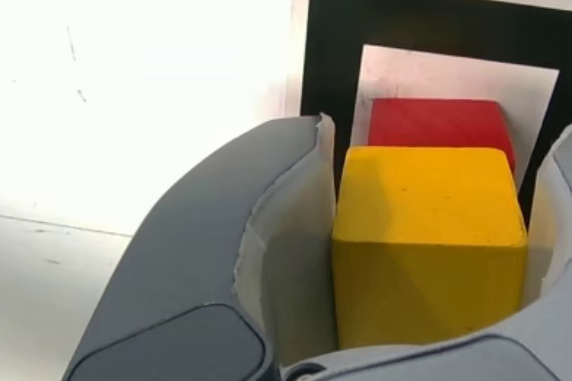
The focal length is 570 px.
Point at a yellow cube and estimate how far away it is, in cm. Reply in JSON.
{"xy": [429, 231], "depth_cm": 11.6}
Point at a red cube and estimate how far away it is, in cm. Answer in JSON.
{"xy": [400, 121], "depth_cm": 17.2}
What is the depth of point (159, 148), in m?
0.21
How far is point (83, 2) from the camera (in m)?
0.18
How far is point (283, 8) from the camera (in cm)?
17.4
